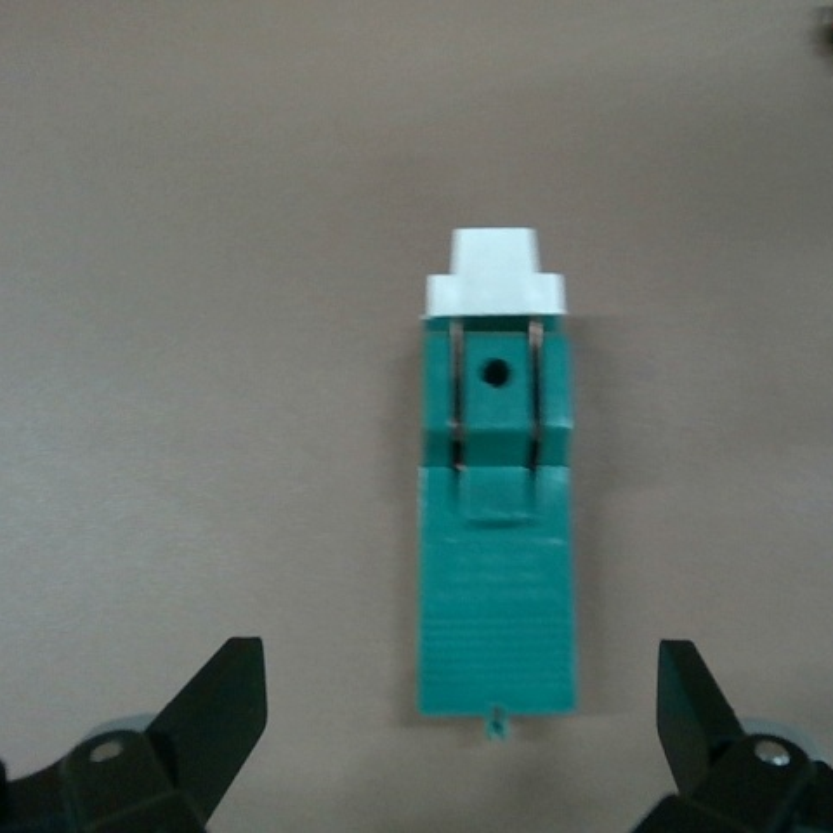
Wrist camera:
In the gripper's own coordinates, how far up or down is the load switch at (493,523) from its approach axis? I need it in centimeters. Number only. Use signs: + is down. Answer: -3.2
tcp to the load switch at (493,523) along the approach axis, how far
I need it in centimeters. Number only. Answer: 2.8
